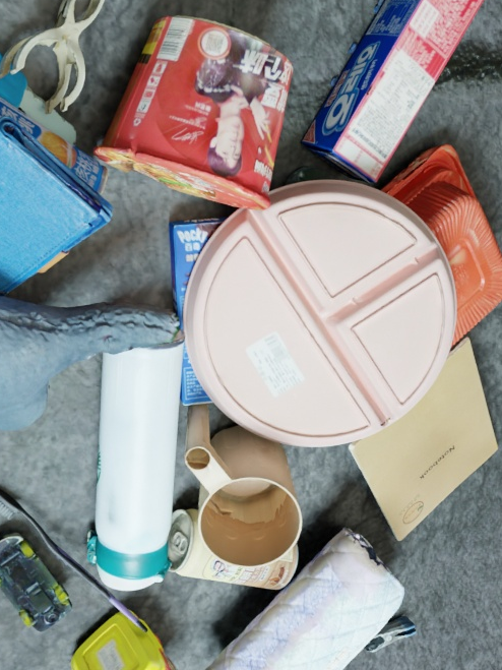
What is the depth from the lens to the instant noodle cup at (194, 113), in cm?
68.9
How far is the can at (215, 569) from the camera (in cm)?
84.3
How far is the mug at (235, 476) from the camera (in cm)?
78.8
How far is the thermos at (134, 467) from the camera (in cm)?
77.6
